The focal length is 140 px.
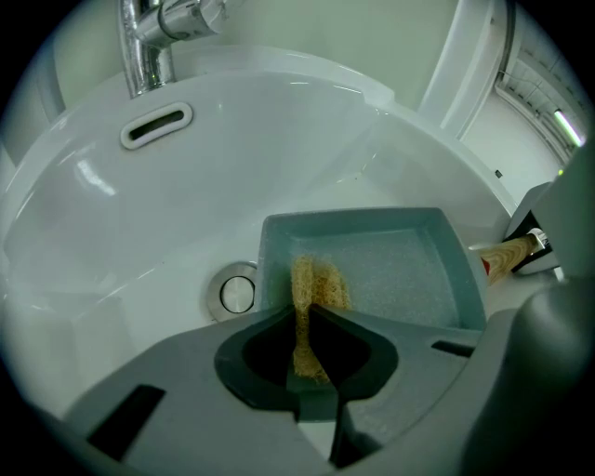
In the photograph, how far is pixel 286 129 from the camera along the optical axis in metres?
0.118

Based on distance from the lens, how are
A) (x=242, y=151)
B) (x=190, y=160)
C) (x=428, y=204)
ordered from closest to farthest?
(x=190, y=160) → (x=242, y=151) → (x=428, y=204)

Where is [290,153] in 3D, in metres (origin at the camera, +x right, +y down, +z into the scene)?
(-0.009, -0.090, 0.138)

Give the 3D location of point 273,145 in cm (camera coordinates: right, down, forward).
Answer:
(-2.4, -9.0, 12.2)

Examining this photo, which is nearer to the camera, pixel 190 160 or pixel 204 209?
pixel 190 160

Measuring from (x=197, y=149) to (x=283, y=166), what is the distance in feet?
0.279

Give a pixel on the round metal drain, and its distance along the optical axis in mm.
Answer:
(239, 292), 124 mm

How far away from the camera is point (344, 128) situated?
15.5 centimetres

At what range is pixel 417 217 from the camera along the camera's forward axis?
13.3 cm

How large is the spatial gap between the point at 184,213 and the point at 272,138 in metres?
0.108

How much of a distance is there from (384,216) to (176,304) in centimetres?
22.8

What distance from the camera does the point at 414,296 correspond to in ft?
0.368

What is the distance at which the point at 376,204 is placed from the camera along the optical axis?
0.193m

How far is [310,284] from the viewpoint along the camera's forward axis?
4.29 inches

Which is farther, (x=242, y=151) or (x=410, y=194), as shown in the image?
(x=410, y=194)

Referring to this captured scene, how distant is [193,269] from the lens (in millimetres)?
123

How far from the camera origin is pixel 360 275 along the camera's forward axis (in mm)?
130

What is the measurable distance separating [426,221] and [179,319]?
0.285 m

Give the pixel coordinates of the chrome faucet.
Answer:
(157,36)
